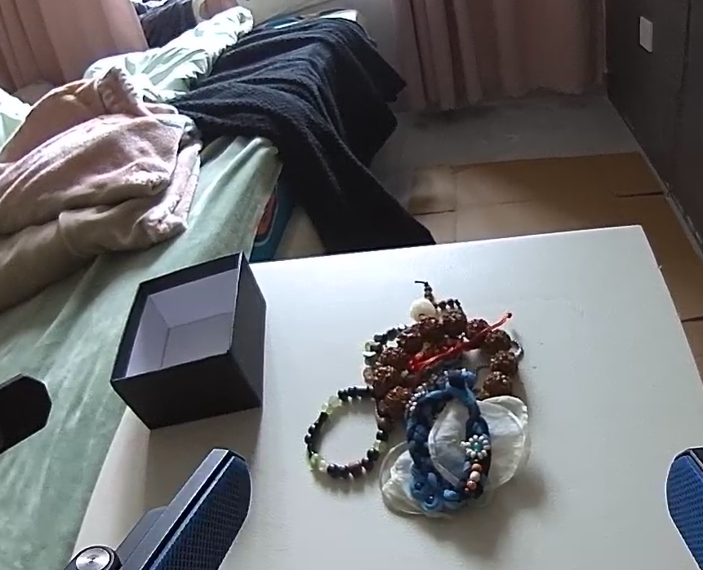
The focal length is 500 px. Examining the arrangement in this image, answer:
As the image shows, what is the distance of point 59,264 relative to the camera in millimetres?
572

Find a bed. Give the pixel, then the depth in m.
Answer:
[65,402], 0.412 m

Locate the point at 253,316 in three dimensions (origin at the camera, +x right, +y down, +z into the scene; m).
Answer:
(-0.077, 0.024, 0.389)

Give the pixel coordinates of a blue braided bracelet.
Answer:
[443,446]

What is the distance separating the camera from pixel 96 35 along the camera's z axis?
160.8 centimetres

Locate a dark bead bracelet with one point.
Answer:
(344, 433)

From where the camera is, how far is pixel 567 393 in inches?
11.26

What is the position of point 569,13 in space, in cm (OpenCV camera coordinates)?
(63.1, -86.5, 129.7)

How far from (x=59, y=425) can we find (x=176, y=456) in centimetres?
15.5

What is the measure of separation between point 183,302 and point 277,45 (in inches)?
36.81

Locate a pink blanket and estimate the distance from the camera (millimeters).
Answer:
[65, 190], 594 millimeters

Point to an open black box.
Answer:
[196,349]

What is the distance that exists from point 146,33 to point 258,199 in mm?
1449

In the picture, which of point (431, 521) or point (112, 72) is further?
point (112, 72)

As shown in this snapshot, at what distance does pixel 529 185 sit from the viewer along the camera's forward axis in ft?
4.010

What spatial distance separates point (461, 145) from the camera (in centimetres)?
146.9

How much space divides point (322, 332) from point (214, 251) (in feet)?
0.809

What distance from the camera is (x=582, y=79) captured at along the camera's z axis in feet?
4.750

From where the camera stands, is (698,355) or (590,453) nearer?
(590,453)

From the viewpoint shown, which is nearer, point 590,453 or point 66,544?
point 590,453

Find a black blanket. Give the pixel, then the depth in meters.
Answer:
[318, 108], 0.919 meters

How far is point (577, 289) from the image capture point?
0.346 meters

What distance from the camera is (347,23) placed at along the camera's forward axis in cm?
122.0
